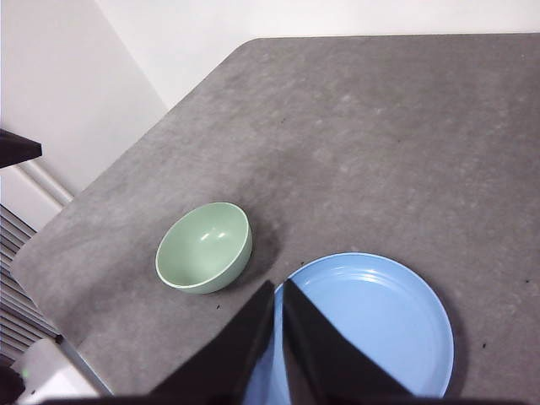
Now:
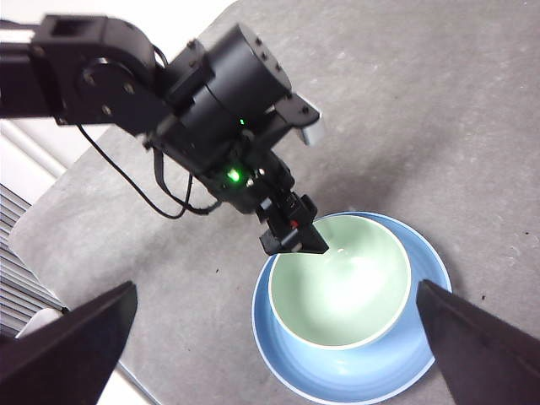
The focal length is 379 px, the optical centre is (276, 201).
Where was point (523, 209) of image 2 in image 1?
[523, 257]
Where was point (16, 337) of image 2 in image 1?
[11, 366]
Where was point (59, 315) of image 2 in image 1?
[54, 344]
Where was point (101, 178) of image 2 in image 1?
[107, 208]
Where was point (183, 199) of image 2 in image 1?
hidden
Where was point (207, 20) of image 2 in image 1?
[217, 58]
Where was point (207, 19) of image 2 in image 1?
[218, 58]
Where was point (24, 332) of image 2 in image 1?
[21, 363]
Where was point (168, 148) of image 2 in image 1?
moved
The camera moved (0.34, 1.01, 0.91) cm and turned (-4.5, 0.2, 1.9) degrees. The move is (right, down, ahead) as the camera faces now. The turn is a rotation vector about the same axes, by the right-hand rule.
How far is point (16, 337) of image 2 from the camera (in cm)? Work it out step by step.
In image 1: (11, 366)
Lens distortion: small
Without the rotation = (11, 366) rotated by (4.5, -0.2, -1.9) degrees = (22, 340)
Parallax in x = 22 - 16 = 6 px, too small to triangulate
Estimated depth: about 55.6 cm
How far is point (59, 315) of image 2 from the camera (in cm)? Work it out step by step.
In image 1: (54, 344)
Lens distortion: small
Without the rotation = (54, 344) rotated by (4.5, -0.2, -1.9) degrees = (62, 318)
Parallax in x = 62 - 59 = 3 px, too small to triangulate
Estimated depth: about 54.4 cm
